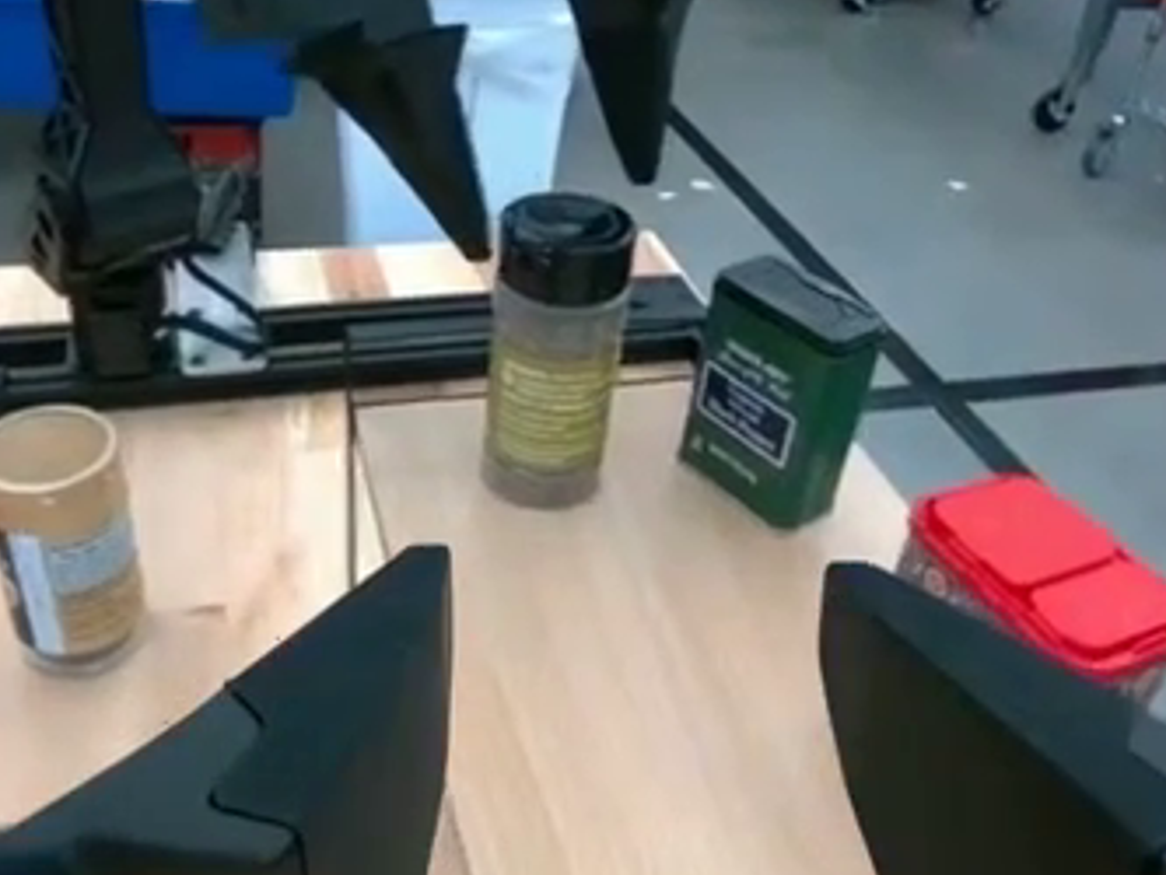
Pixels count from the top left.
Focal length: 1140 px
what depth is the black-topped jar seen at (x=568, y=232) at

approximately 362 mm

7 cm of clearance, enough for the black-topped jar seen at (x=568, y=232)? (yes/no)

yes

